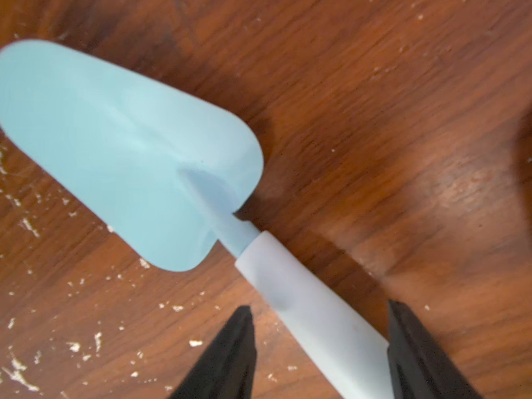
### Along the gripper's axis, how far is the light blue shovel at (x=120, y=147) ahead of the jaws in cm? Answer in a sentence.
Depth-wise, along the approach, the light blue shovel at (x=120, y=147) lies in front of the fingers by 4.7cm.

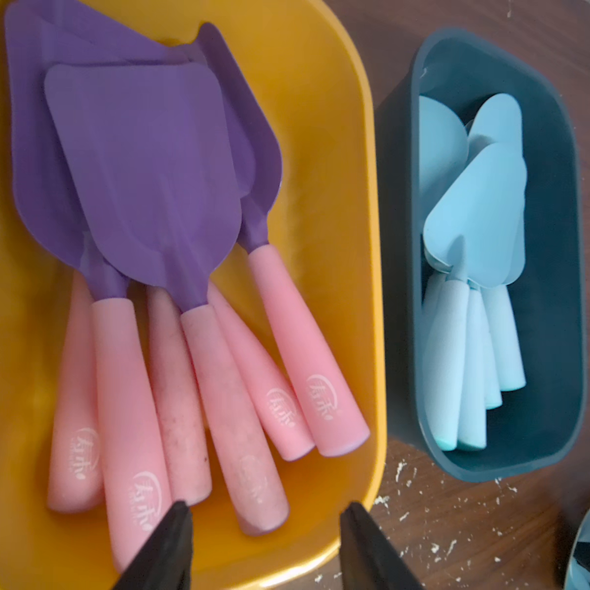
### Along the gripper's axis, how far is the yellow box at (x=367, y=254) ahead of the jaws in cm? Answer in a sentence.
Depth-wise, along the approach, the yellow box at (x=367, y=254) lies in front of the fingers by 9.7cm.

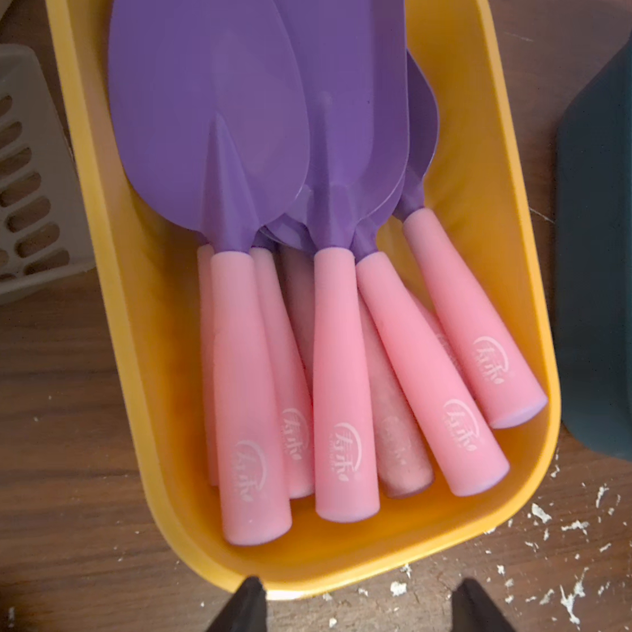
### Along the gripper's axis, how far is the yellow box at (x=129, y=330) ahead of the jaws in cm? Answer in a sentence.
Depth-wise, along the approach, the yellow box at (x=129, y=330) lies in front of the fingers by 4.9cm.

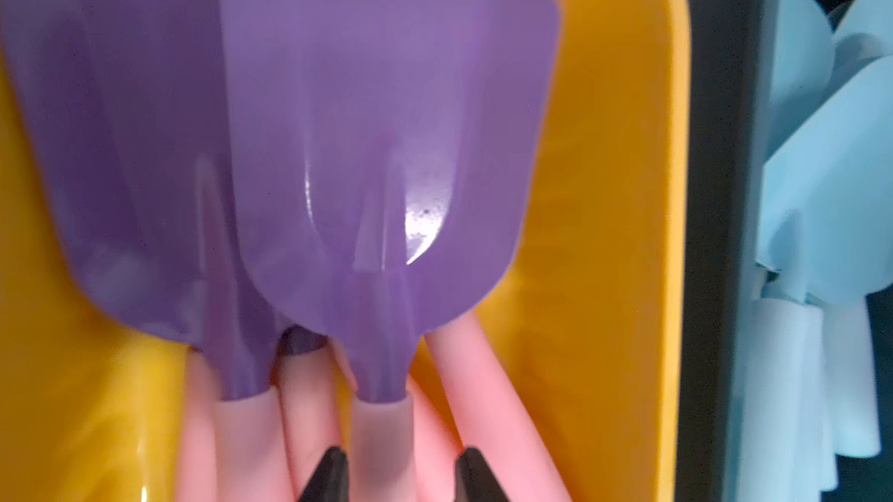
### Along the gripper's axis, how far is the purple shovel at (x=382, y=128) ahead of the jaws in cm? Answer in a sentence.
Depth-wise, along the approach, the purple shovel at (x=382, y=128) lies in front of the fingers by 2.9cm.

